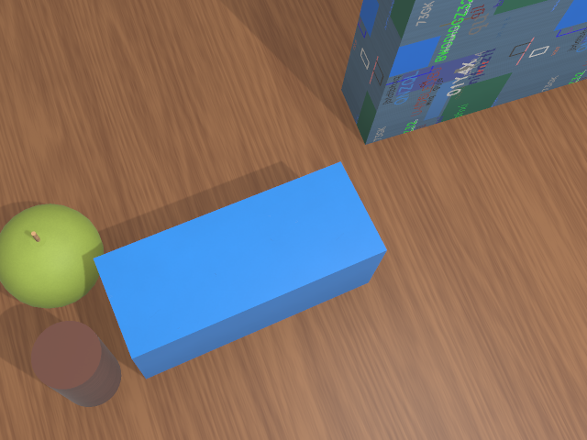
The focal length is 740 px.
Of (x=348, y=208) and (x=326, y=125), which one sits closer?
(x=348, y=208)

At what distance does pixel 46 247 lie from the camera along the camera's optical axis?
0.413 m

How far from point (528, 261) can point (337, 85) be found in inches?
7.03

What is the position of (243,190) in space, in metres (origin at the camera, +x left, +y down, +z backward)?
(0.033, -0.020, -0.495)

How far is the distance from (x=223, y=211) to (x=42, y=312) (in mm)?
135

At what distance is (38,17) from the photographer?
53.2cm

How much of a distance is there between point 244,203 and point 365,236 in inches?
2.80

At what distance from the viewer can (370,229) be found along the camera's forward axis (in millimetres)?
421

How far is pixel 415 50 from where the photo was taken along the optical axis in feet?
1.360

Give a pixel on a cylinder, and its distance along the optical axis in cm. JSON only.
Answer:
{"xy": [76, 364], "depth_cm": 37.8}

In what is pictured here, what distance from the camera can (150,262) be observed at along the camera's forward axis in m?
0.405

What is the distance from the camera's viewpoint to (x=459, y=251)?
0.489m

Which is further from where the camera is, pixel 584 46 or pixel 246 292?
pixel 584 46

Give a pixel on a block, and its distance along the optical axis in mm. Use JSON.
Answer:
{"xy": [240, 269], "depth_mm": 408}

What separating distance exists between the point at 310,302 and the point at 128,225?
129mm

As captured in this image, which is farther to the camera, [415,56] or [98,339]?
[415,56]

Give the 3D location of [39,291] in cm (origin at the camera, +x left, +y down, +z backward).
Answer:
(14.2, 4.0, -41.6)

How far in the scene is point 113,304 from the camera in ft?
1.297

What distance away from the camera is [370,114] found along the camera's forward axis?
48.3 cm
